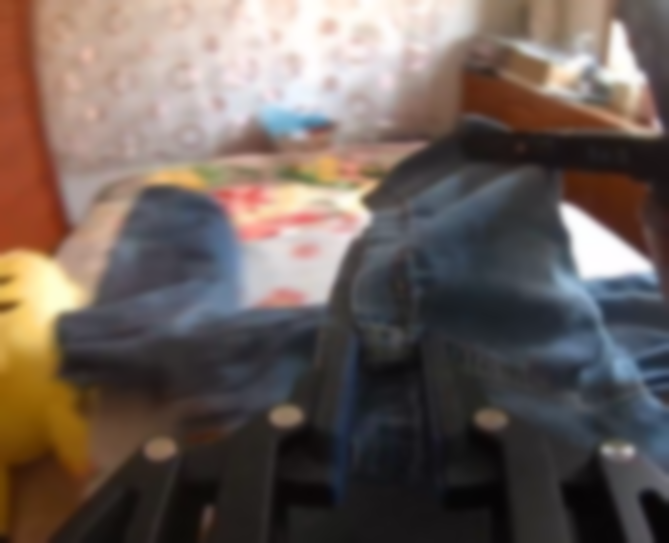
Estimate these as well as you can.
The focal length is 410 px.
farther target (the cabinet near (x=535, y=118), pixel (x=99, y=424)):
The cabinet near (x=535, y=118)
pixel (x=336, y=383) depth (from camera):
0.1 m
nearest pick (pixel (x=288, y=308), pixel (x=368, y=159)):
Pixel (x=288, y=308)
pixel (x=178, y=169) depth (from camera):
1.4 m
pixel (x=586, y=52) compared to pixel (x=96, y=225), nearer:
Pixel (x=96, y=225)
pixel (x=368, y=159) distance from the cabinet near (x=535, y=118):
0.9 m
